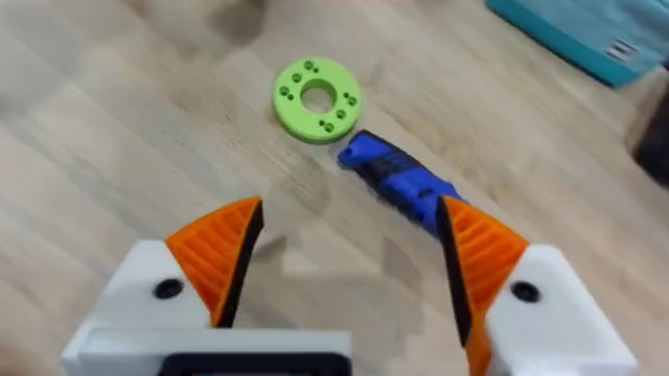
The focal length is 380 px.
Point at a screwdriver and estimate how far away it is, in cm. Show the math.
Position in the image: (402, 187)
Endpoints: (385, 200), (413, 158)
Apparent span = √((413 - 385)² + (200 - 158)²) = 50 px
Actual span ≈ 5.0 cm
Distance from the camera = focal length × actual span / apparent span = 380 × 5.0 / 50 = 38.0 cm
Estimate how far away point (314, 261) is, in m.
0.374
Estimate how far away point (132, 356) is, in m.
0.113
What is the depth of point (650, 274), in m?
0.444
